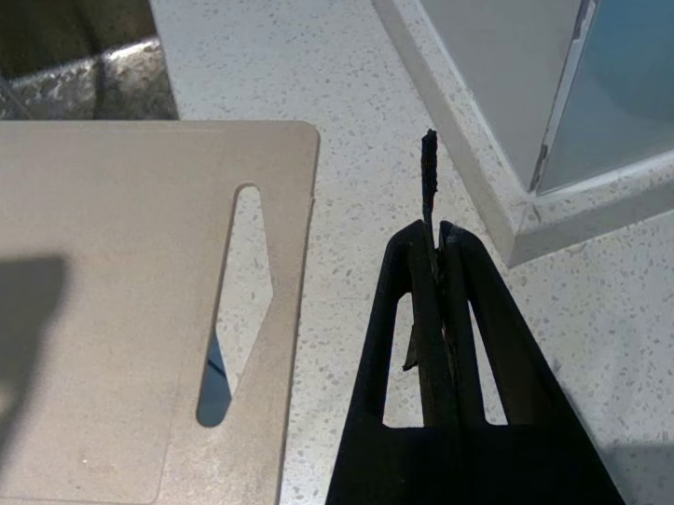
camera range to the surface at (243, 453) = 13.5 inches
the surface at (611, 279) z-depth = 15.0 inches
camera depth of the surface at (545, 121) = 11.5 inches
the surface at (610, 266) z-depth = 15.2 inches
